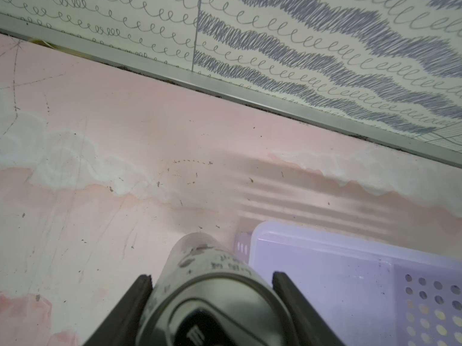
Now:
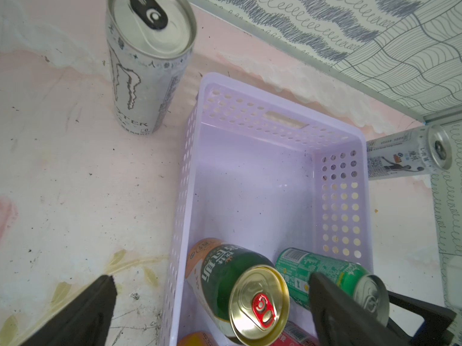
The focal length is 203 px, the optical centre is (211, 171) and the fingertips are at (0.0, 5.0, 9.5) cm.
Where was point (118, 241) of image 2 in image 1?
out of view
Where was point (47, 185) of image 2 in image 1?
[104, 316]
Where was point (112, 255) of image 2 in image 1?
out of view
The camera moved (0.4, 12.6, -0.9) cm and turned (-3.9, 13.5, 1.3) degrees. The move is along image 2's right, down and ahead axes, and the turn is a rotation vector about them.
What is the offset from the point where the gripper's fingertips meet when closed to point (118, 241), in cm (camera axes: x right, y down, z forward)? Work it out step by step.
In image 1: out of view, so can't triangulate
Depth ≈ 22.7 cm
Right of the camera ≈ -10.3 cm
Down from the camera ≈ 7.3 cm
From the fingertips = (right, down, depth) - fingertips = (-10.3, 7.3, 22.7) - (0.0, 5.0, 9.5) = (-10.3, 2.3, 13.2) cm
Would the fingertips close on that exact spot? no
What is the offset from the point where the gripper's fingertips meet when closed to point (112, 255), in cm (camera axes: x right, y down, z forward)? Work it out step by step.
In image 1: out of view, so can't triangulate
Depth ≈ 22.2 cm
Right of the camera ≈ -10.8 cm
Down from the camera ≈ 8.6 cm
From the fingertips = (right, down, depth) - fingertips = (-10.8, 8.6, 22.2) - (0.0, 5.0, 9.5) = (-10.8, 3.6, 12.7) cm
Would the fingertips close on that exact spot? no
